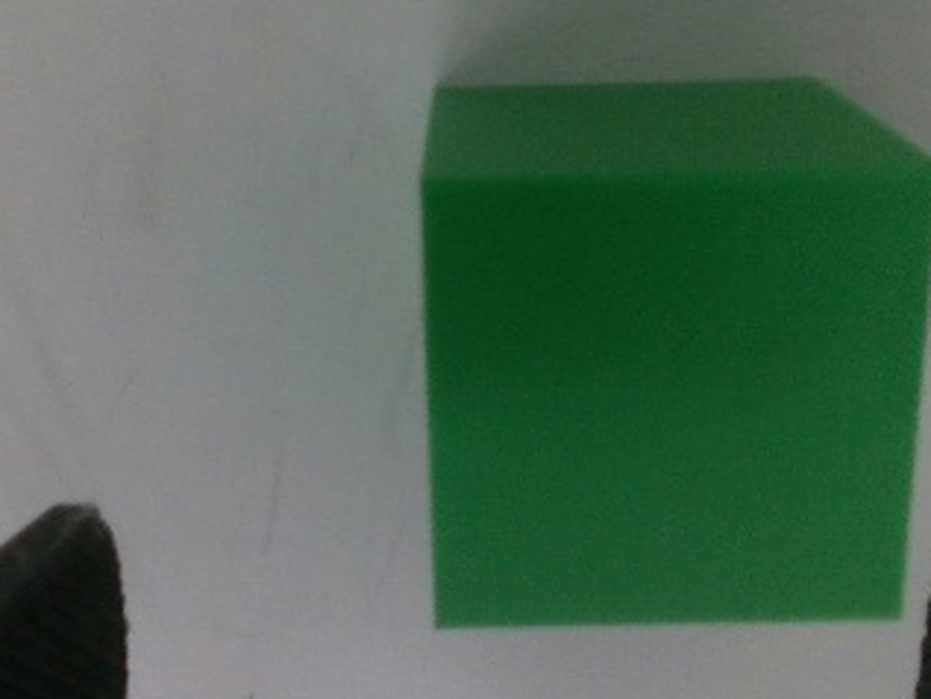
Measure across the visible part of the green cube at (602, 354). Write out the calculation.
Actual size ~ 4.9 cm
Edges: (428, 357), (924, 349)
Size in the image = sqrt((924 - 428)**2 + (357 - 349)**2) = 496 px
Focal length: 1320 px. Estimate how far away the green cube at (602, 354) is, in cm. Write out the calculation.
Distance from the camera = focal length * actual size / size in the image = 1320 * 4.9 / 496 = 13.0 cm
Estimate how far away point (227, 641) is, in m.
0.191
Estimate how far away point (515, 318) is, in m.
0.130
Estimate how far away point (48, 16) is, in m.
0.164
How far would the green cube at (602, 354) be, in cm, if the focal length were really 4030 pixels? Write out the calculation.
Distance from the camera = focal length * actual size / size in the image = 4030 * 4.9 / 496 = 39.8 cm
